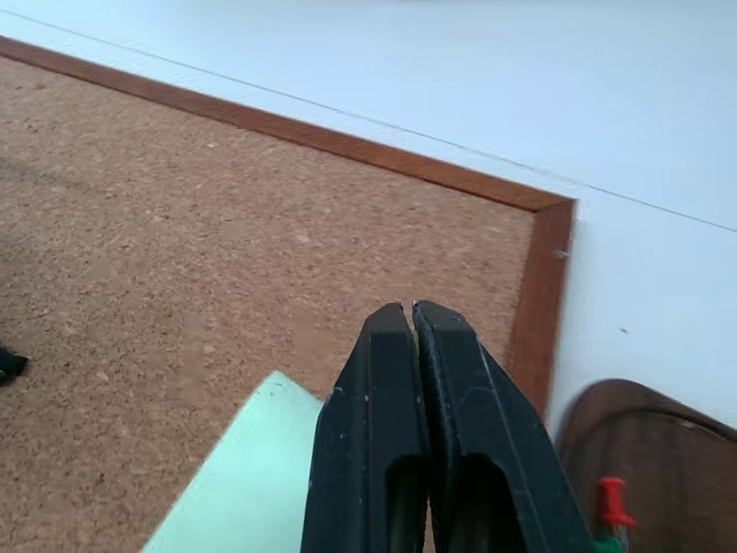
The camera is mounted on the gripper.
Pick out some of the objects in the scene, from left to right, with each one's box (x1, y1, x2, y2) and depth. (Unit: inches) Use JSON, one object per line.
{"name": "cork board", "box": [0, 59, 534, 551], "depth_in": 7.3}
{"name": "green paper", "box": [144, 372, 321, 553], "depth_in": 5.2}
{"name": "brown wooden tray", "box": [559, 380, 737, 553], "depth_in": 5.9}
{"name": "red push pin", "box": [599, 477, 636, 527], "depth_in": 5.3}

